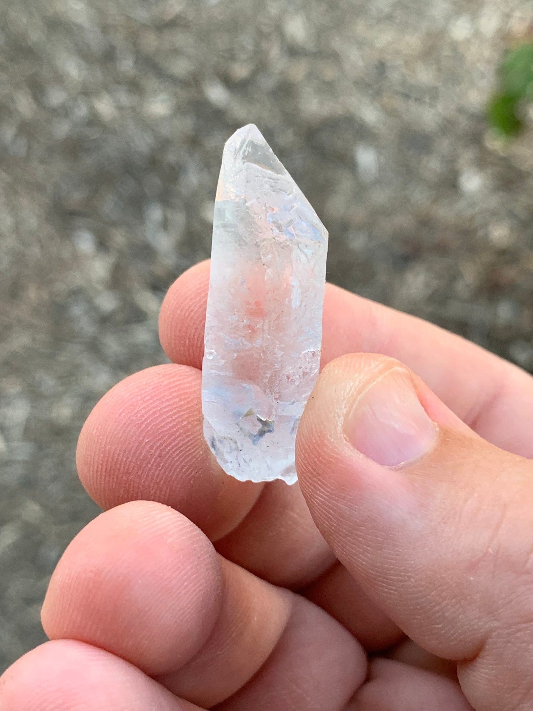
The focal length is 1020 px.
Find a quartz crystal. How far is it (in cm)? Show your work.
Location: (261, 313)
Endpoints: (256, 480), (259, 131)
Size in the image = √((259 − 256)² + (480 − 131)²) = 349 px
Physical size ≈ 3.9 cm
Distance from the camera = focal length × physical size ÷ size in the image = 1020 × 3.9 ÷ 349 = 11.4 cm
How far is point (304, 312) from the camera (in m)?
0.114
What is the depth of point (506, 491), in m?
0.099
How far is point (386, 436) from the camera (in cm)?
10.2
